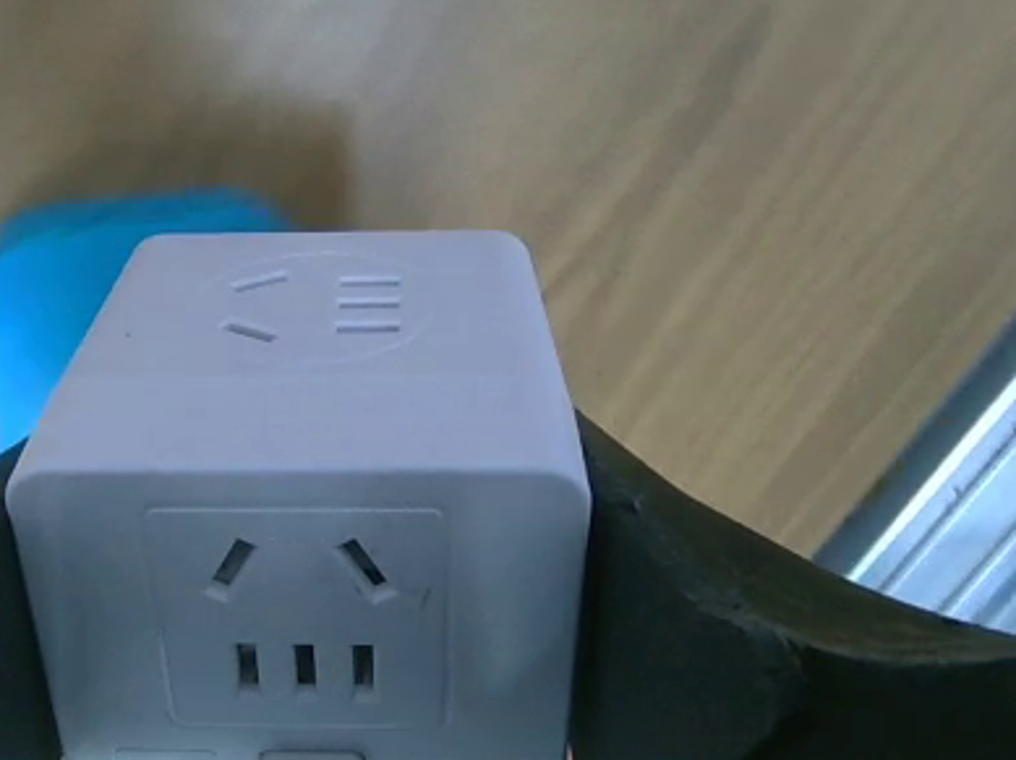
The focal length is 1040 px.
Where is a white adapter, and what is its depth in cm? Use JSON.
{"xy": [304, 500], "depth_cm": 9.9}
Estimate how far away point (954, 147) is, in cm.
24.1
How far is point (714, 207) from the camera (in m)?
0.22
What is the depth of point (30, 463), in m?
0.10
